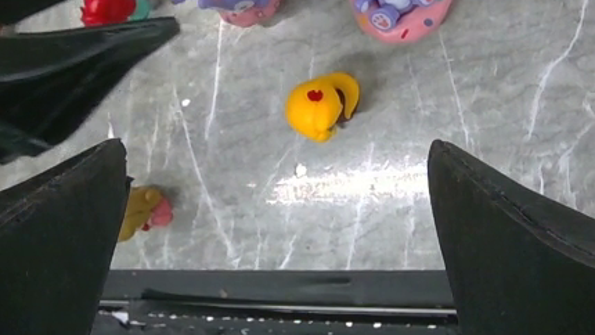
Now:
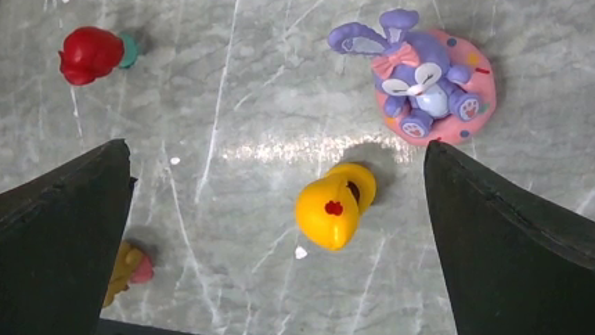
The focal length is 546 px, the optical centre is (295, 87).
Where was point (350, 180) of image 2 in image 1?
[337, 87]
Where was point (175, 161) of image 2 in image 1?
[185, 102]
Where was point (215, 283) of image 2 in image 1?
[227, 214]
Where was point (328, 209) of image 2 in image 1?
[310, 97]
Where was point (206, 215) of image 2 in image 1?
[216, 149]
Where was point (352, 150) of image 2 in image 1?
[337, 63]
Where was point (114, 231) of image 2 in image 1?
on the gripper
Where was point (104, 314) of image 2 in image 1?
[130, 265]
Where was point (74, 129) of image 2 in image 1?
hidden
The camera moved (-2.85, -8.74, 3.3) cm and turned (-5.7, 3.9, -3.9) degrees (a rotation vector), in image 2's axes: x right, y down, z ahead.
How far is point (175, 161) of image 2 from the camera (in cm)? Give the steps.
Same point in image 1: (185, 102)
Lens distortion: small
With the camera's turn undone = (185, 102) rotated by (5.7, -3.9, 3.9) degrees = (146, 38)
Disparity in y = 38 - 161 = -123 px
Pixels from centre = 38 - 87 = -49 px
Depth = (focal length * move down - pixels from centre * move ahead) / disparity = (546 * (-8.74) - (-49) * 3.3) / (-123) = (-4772.04 - (-161.7)) / (-123) = -4610.34 / (-123) = 37.5 cm
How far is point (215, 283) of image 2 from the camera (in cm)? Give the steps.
Same point in image 1: (227, 214)
Lens distortion: small
With the camera's turn undone = (227, 214) rotated by (5.7, -3.9, 3.9) degrees = (184, 153)
Disparity in y = 153 - 283 = -130 px
Pixels from centre = 153 - 87 = 66 px
Depth = (focal length * move down - pixels from centre * move ahead) / disparity = (546 * (-8.74) - 66 * 3.3) / (-130) = (-4772.04 - 217.8) / (-130) = -4989.84 / (-130) = 38.4 cm
